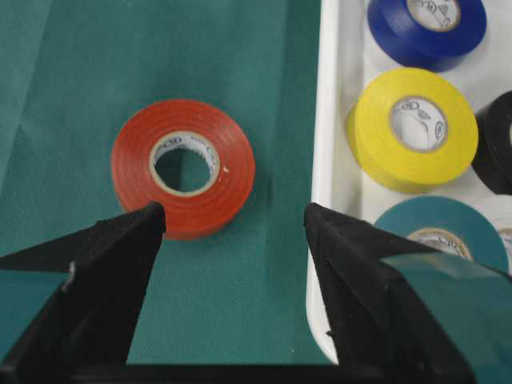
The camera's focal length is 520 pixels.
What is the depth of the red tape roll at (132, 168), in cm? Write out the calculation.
Physical size ≈ 7.4 cm
Edges: (123, 127), (242, 206)
Size in the image = √((242 − 123)² + (206 − 127)²) = 143 px
Distance = focal length × physical size ÷ size in the image = 520 × 7.4 ÷ 143 = 26.9 cm
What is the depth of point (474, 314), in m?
0.079
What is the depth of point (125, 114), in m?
0.291
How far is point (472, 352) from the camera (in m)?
0.078
